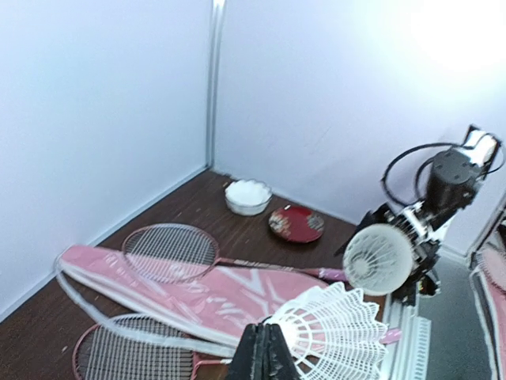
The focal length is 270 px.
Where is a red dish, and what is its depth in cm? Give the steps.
Position in the image: (296, 223)
Edges: (269, 220), (323, 229)
Size in the image = sqrt((323 - 269)^2 + (229 - 220)^2) = 55 px
True size: about 15.9 cm
Distance = focal length * true size / size in the image = 270 * 15.9 / 55 = 78.1 cm
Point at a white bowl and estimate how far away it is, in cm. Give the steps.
Position in the image: (247, 195)
Edges: (224, 197), (270, 197)
Size in the image = 270 - 224 = 46 px
True size: about 13.7 cm
Distance = focal length * true size / size in the image = 270 * 13.7 / 46 = 80.4 cm
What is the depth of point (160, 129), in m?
0.739
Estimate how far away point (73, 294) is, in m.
0.464
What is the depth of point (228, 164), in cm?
101.1
